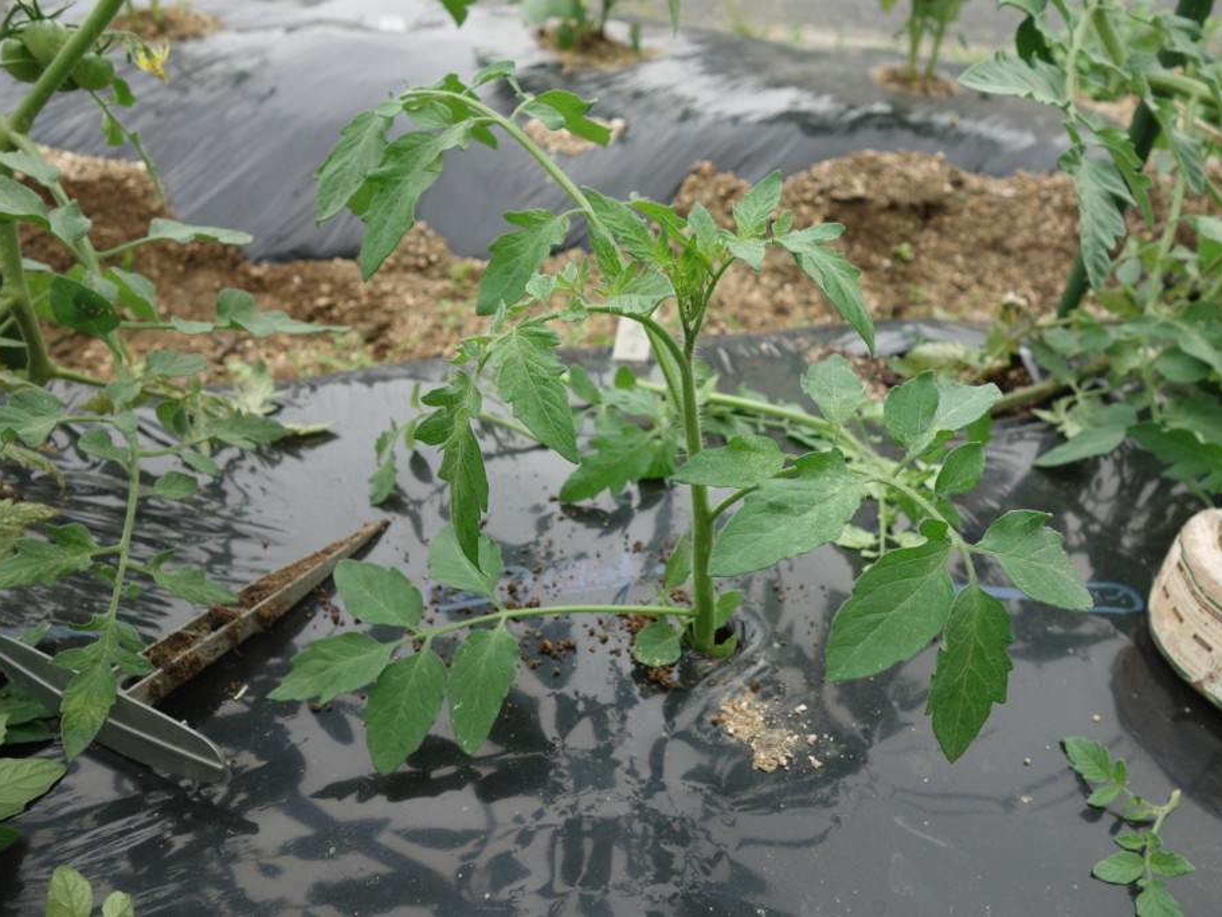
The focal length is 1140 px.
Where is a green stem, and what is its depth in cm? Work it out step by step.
Pixel: (543, 614)
Edge pixels: (388, 643), (690, 611)
Size in pixels = √((690 − 388)² + (643 − 611)²) = 304 px
Physical size ≈ 14.4 cm
Distance from the camera = focal length × physical size ÷ size in pixels = 1140 × 14.4 ÷ 304 = 54.0 cm
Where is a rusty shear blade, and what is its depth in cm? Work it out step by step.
Pixel: (238, 619)
Edge pixels: (125, 693), (387, 520)
Size in pixels = √((387 − 125)² + (693 − 520)²) = 314 px
Physical size ≈ 17.1 cm
Distance from the camera = focal length × physical size ÷ size in pixels = 1140 × 17.1 ÷ 314 = 62.1 cm
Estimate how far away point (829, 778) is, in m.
0.579
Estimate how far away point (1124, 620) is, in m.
0.693
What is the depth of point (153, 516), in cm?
68.2
